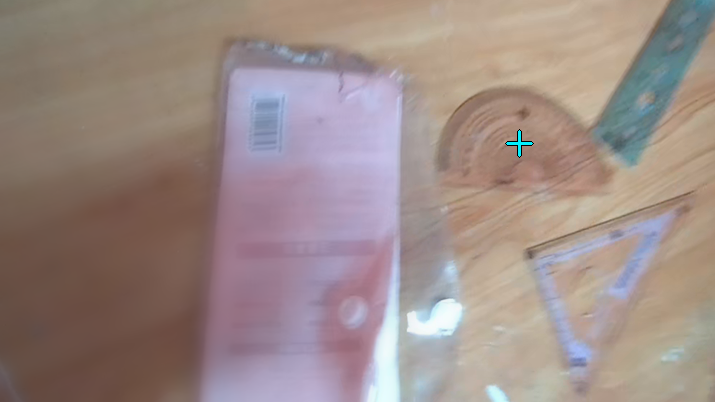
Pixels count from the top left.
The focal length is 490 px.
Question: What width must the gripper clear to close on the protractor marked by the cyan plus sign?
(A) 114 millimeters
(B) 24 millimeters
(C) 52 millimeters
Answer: C

